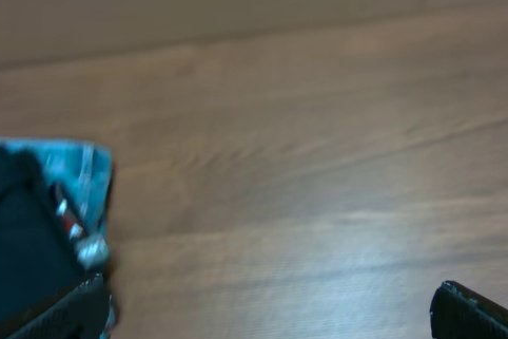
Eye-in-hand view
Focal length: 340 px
How far ahead of your fingertips is the black fabric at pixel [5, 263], counting only the way the gripper faces?
(a) 18.0cm
(b) 5.6cm
(c) 8.2cm
(d) 12.1cm

a

Would you say the black fabric is left or right of the gripper?
(a) right
(b) left

b

